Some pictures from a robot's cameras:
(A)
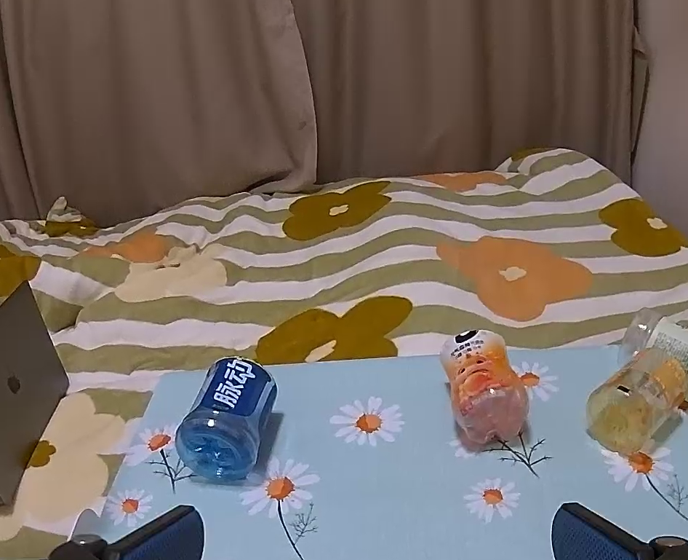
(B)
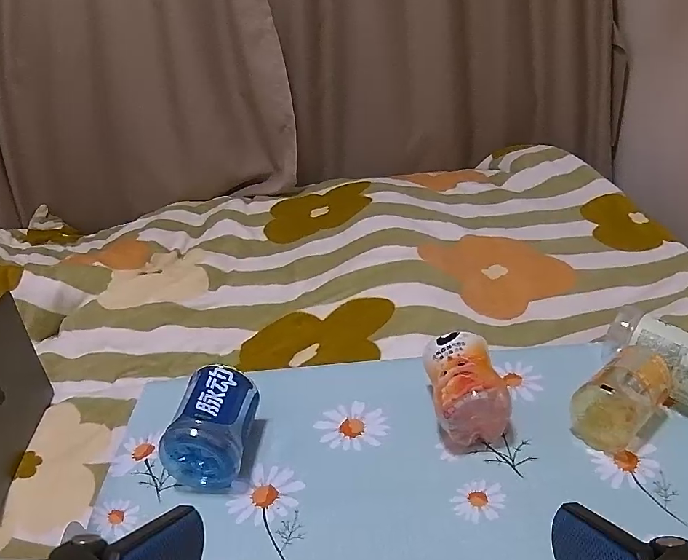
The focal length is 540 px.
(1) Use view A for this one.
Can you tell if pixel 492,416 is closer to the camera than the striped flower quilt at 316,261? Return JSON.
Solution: {"value": true}
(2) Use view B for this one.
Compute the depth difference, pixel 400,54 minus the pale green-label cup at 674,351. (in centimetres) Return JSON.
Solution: {"value_cm": 105.3}
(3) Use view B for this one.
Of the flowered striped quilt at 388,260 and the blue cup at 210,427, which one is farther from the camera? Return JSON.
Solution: {"value": "flowered striped quilt"}
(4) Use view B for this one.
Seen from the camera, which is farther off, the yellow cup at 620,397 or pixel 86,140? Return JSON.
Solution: {"value": "pixel 86,140"}
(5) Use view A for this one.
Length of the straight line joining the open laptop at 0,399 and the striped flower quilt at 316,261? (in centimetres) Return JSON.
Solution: {"value_cm": 66.8}
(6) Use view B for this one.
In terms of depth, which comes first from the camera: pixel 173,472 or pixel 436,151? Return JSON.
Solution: {"value": "pixel 173,472"}
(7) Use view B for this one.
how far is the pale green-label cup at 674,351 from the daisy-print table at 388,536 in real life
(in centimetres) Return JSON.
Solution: {"value_cm": 28.9}
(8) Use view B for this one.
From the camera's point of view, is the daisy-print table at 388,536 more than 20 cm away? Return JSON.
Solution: {"value": true}
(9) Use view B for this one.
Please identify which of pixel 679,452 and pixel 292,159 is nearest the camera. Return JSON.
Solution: {"value": "pixel 679,452"}
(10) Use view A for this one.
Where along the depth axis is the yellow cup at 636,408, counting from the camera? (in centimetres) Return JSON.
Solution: {"value_cm": 35.7}
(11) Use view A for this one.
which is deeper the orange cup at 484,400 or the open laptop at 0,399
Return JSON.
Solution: {"value": "open laptop"}
